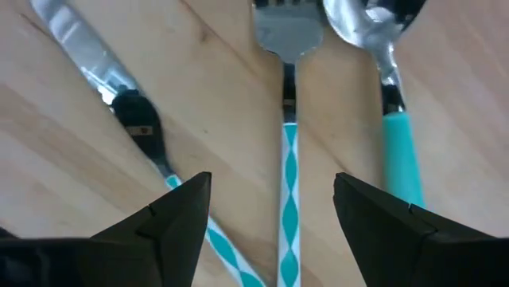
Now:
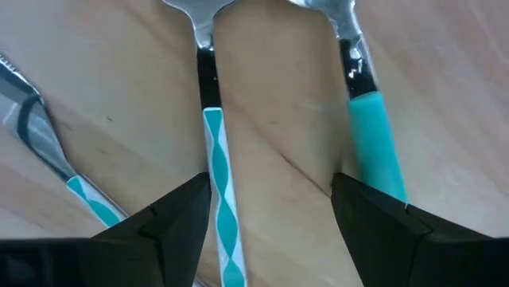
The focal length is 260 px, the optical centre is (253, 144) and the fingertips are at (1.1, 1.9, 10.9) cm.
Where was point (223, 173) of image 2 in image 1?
[293, 174]
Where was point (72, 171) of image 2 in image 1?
[171, 171]
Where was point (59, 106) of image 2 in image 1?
[168, 119]
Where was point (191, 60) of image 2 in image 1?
[277, 88]
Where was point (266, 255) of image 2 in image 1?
[317, 250]
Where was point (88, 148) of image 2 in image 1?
[185, 153]
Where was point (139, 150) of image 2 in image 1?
[225, 156]
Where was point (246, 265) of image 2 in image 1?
[299, 259]
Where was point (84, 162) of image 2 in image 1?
[180, 164]
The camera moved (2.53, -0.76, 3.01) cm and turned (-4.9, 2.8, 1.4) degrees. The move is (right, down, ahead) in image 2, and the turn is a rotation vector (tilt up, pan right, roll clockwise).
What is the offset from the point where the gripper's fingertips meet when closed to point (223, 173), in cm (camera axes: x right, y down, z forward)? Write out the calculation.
In image 1: (293, 174)
Lens distortion: small
Without the rotation = (293, 174) rotated by (4.9, -2.8, -1.4) degrees = (280, 151)
Shift in x = 280 - 223 = 57 px
Pixels from centre = 280 - 253 = 27 px
Depth = (focal length * move right - pixels from centre * move ahead) / shift = (260 * 2.53 - 27 * 3.01) / 57 = (657.8 - 81.27) / 57 = 576.53 / 57 = 10.1 cm
Right of the camera = (x - centre x) * depth / focal length = (223 - 253) * 10.1 / 260 = -1.2 cm
Down from the camera = (y - centre y) * depth / focal length = (173 - 144) * 10.1 / 260 = 1.1 cm
From the fingertips = (right, down, depth) - fingertips = (-1.2, 1.1, 10.1) - (1.1, 1.9, 10.9) = (-2.3, -0.8, -0.8) cm
If I closed now, would that point be between the fingertips? maybe
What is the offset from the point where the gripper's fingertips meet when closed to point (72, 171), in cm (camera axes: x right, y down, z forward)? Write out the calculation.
In image 1: (171, 171)
Lens distortion: small
Without the rotation = (171, 171) rotated by (4.9, -2.8, -1.4) degrees = (158, 151)
Shift in x = 158 - 72 = 86 px
Pixels from centre = 158 - 253 = -95 px
Depth = (focal length * move right - pixels from centre * move ahead) / shift = (260 * 2.53 - (-95) * 3.01) / 86 = (657.8 - (-285.95)) / 86 = 943.75 / 86 = 11.0 cm
Right of the camera ~ -7.8 cm
Down from the camera ~ 1.2 cm
From the fingertips = (right, down, depth) - fingertips = (-7.8, 1.2, 11.0) - (1.1, 1.9, 10.9) = (-8.9, -0.7, 0.1) cm
If I closed now, would that point be between the fingertips? no
